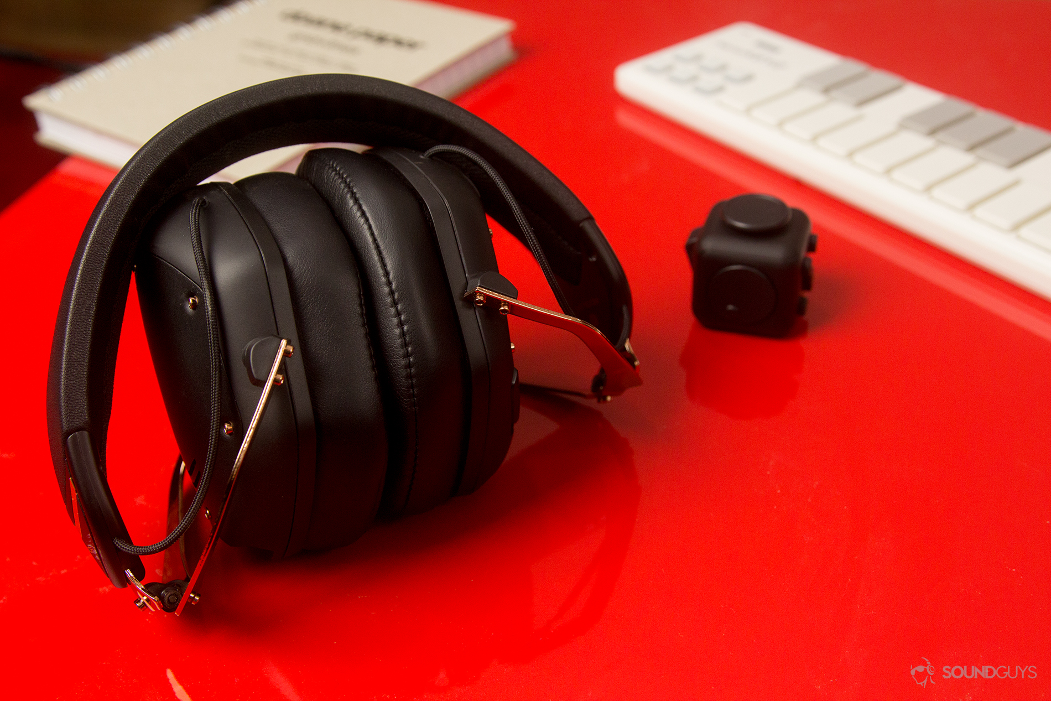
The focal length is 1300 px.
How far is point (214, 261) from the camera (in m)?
0.331
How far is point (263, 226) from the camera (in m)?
0.338
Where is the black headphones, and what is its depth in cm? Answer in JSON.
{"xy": [325, 302], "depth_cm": 33.4}
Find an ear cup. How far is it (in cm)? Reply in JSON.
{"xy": [328, 356], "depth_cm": 33.2}
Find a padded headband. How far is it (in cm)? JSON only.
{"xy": [266, 133], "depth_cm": 37.0}
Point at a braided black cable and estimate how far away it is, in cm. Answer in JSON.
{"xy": [214, 393], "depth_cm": 32.8}
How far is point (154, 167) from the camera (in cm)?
34.5
